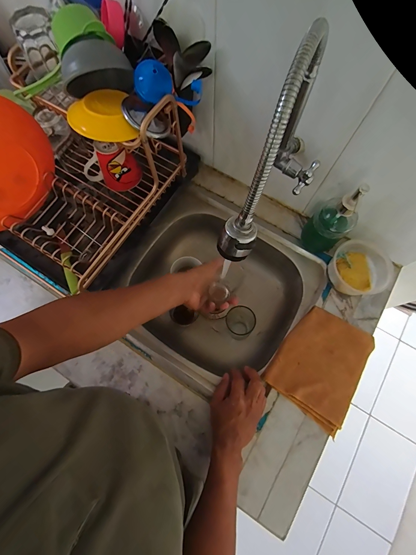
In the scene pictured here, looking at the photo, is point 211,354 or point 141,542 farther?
point 211,354

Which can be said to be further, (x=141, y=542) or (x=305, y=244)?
(x=305, y=244)

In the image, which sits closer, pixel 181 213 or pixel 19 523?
pixel 19 523

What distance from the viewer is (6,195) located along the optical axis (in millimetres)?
452

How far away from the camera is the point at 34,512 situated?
159 mm

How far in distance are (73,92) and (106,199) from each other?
227mm

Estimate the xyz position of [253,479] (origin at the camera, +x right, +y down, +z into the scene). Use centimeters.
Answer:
(8.1, 36.0, 45.9)

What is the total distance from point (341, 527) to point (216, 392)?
1.138 meters

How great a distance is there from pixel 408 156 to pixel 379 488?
4.578ft

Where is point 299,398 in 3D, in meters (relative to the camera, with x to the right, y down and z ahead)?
(0.171, 0.228, 0.483)

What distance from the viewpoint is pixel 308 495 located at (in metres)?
1.222

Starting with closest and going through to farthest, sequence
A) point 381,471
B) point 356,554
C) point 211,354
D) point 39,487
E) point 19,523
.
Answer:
point 19,523 → point 39,487 → point 211,354 → point 356,554 → point 381,471

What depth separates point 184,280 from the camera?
1.497 feet

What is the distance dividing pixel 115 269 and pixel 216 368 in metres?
0.340

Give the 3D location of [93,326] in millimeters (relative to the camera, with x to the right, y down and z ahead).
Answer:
(-153, 66, 345)

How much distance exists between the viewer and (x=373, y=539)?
3.430 ft

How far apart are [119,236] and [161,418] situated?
0.356 m

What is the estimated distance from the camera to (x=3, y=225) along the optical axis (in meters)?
0.481

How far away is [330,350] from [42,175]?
654 mm

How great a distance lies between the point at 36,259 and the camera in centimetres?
54.5

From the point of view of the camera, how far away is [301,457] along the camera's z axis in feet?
1.538

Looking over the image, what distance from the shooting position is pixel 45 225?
0.510 metres

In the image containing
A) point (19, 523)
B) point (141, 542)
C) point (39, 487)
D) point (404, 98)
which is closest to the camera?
point (19, 523)
